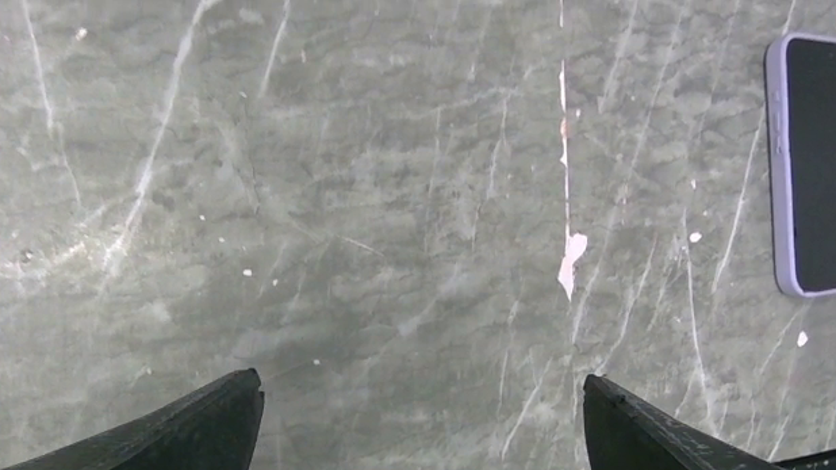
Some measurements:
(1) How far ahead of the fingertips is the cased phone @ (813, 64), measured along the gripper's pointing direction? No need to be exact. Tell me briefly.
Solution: 250 mm ahead.
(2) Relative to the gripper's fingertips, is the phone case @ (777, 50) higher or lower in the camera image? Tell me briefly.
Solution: The phone case @ (777, 50) is higher in the camera image.
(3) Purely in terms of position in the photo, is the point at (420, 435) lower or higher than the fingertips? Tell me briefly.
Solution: In the photo, the point at (420, 435) appears lower than the fingertips.
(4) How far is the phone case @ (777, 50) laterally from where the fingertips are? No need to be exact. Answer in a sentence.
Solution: My estimate is 195 mm to the right.
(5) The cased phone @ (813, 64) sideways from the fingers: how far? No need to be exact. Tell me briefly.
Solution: Roughly 221 mm to the right for the cased phone @ (813, 64).
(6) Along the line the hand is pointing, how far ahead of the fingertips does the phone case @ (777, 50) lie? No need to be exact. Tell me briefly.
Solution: Looks like 249 mm.
